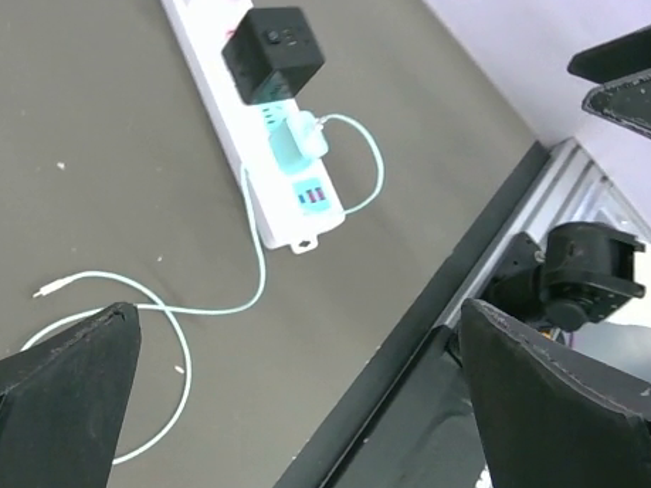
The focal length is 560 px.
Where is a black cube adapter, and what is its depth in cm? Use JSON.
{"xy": [275, 48], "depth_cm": 46.0}
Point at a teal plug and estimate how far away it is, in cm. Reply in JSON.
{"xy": [298, 143], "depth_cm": 47.9}
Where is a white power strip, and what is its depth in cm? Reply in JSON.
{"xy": [203, 4], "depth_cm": 50.1}
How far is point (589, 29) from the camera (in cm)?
67.1
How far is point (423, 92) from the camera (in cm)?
66.0
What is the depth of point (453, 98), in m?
0.682
